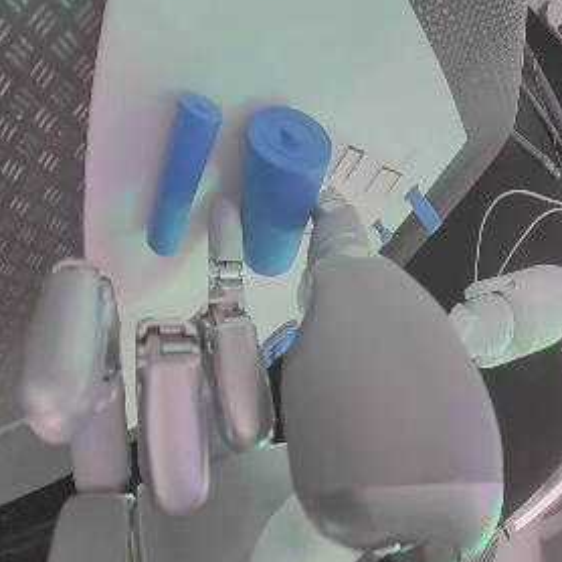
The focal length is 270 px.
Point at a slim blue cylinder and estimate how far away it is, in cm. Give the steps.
Position in the image: (182, 172)
Endpoints: (158, 252), (204, 97)
Size in the image = √((204 - 158)² + (252 - 97)²) = 162 px
Physical size ≈ 4.9 cm
Distance from the camera = focal length · physical size / size in the image = 270 · 4.9 / 162 = 8.2 cm
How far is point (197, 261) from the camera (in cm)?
14.3
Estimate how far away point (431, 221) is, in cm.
24.3
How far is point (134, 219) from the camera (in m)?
0.098
